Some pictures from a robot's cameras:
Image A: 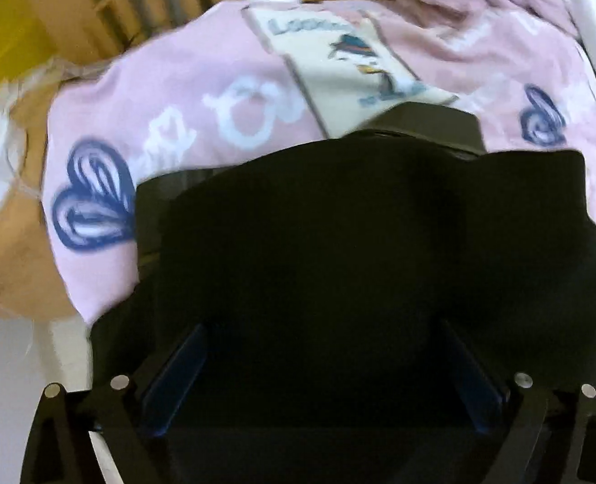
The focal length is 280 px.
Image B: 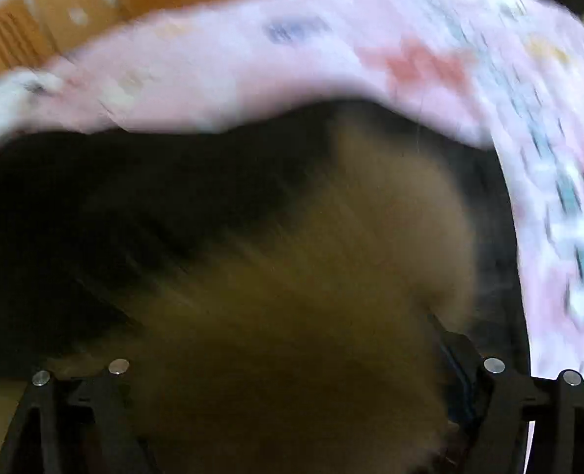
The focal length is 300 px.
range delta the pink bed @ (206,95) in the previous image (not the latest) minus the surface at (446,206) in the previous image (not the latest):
8 centimeters
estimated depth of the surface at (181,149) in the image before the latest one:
19 centimeters
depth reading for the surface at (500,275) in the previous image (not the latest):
9 centimeters
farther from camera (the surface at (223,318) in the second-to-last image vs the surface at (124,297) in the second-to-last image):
The surface at (124,297) in the second-to-last image
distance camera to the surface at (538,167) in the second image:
19 centimeters
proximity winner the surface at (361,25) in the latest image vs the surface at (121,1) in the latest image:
The surface at (361,25) in the latest image
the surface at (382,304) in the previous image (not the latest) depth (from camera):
10 centimeters
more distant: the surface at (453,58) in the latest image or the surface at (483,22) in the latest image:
The surface at (483,22) in the latest image
